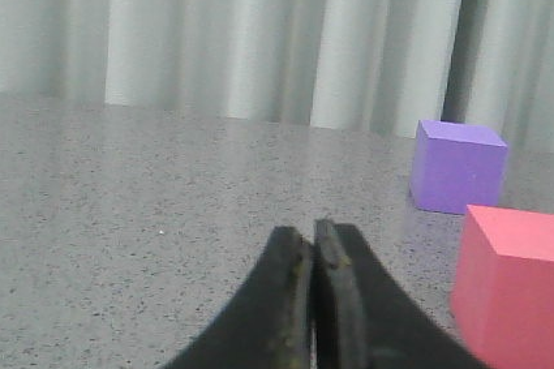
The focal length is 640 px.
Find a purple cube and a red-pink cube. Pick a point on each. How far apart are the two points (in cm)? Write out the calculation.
Purple cube: pixel (459, 163), depth ≈ 49.3 cm
Red-pink cube: pixel (537, 291), depth ≈ 29.5 cm
Offset in the image plane ≈ 4.7 cm
Depth offset = 49.3 - 29.5 = 19.8 cm
Total distance = √(offset in the image plane² + depth offset²) = √(4.7² + 19.8²) = 20.4 cm
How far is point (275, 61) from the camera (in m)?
0.728
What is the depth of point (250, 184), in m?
0.514
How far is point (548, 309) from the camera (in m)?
0.297
